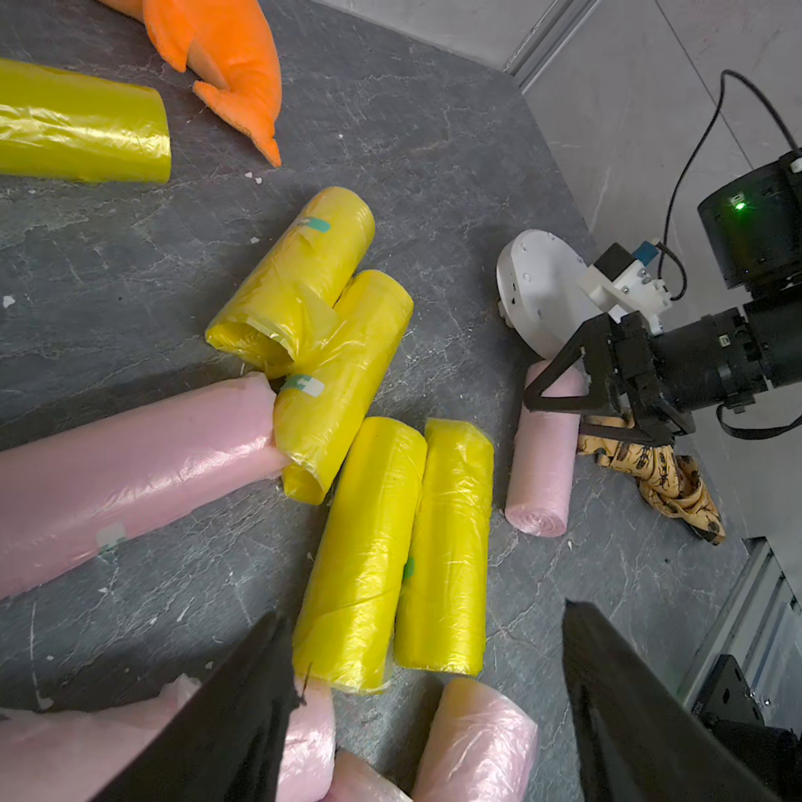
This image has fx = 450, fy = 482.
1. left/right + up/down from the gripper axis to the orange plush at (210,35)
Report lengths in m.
0.147 metres left, 0.148 metres up
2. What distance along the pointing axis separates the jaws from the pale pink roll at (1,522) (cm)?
roughly 6.0 centimetres
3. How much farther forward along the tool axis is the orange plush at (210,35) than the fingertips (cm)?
roughly 30.6 centimetres
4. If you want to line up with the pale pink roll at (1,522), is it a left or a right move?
left
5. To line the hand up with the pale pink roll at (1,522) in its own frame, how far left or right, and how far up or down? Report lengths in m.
0.154 metres left, 0.026 metres down
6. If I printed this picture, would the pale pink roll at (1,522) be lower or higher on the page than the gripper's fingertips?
higher
